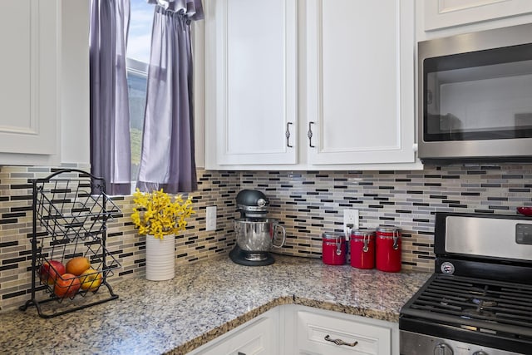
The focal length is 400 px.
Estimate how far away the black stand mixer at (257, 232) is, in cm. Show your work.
Edge pixels: (257, 189), (257, 266)
Actual span ≈ 37.6 cm
Span in the image = 266 − 189 = 77 px
Distance from the camera = focal length × actual span / span in the image = 400 × 37.6 / 77 = 195.3 cm
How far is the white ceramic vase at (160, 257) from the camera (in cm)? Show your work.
Edge pixels: (164, 235), (164, 280)
Actual span ≈ 18.6 cm
Span in the image = 280 − 235 = 45 px
Distance from the camera = focal length × actual span / span in the image = 400 × 18.6 / 45 = 165.3 cm
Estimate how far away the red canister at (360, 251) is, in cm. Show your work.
Edge pixels: (363, 229), (363, 269)
Actual span ≈ 18.7 cm
Span in the image = 269 − 229 = 40 px
Distance from the camera = focal length × actual span / span in the image = 400 × 18.7 / 40 = 187.0 cm
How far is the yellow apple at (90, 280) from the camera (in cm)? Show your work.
Edge pixels: (90, 268), (90, 291)
Actual span ≈ 7.9 cm
Span in the image = 291 − 268 = 23 px
Distance from the camera = focal length × actual span / span in the image = 400 × 7.9 / 23 = 137.4 cm
